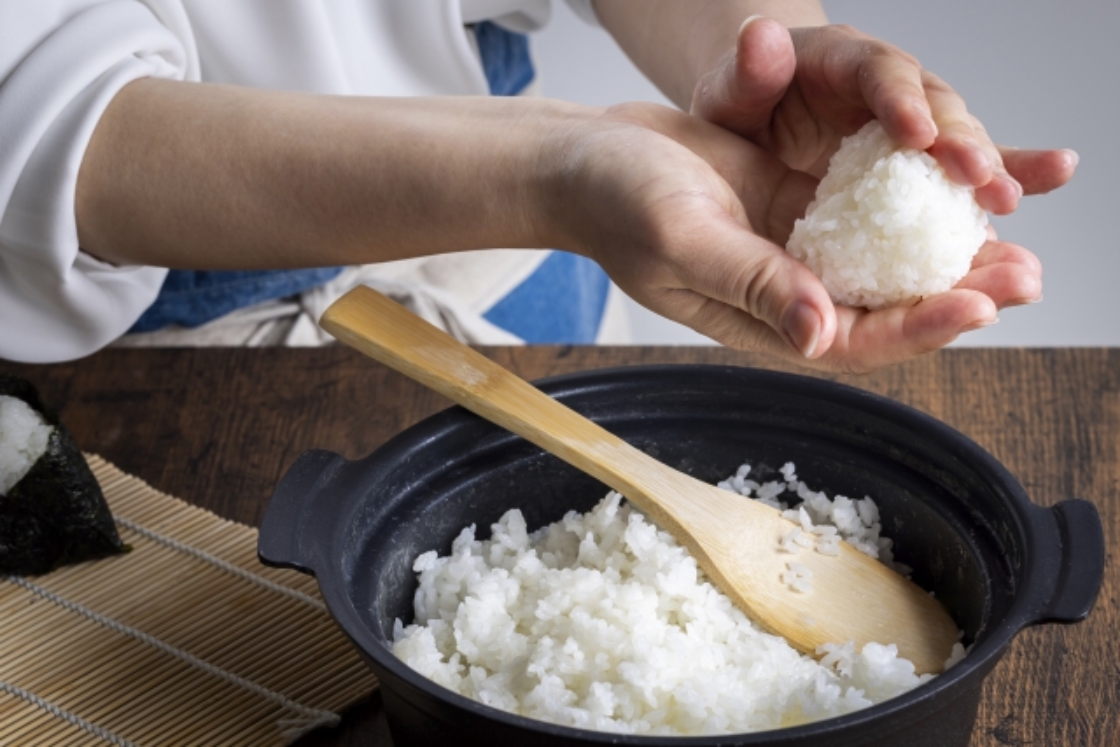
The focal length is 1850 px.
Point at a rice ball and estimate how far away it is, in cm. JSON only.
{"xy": [888, 224], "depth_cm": 59.0}
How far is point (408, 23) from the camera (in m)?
0.847
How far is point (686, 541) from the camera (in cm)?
60.9
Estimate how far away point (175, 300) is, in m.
0.847
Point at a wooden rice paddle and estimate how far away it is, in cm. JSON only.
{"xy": [665, 497], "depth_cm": 61.0}
